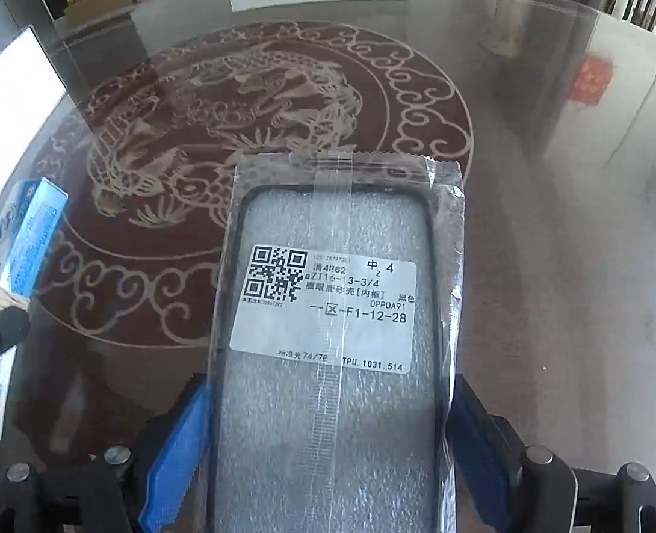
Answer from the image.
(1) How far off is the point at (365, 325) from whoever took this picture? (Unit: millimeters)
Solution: 111 millimeters
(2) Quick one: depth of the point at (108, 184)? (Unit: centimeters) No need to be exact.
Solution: 22 centimeters
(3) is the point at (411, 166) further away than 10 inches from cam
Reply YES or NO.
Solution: NO
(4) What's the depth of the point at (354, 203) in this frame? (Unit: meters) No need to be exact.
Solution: 0.13 meters
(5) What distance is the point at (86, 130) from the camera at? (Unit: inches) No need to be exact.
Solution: 10 inches
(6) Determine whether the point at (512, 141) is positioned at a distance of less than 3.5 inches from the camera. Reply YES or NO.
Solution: NO
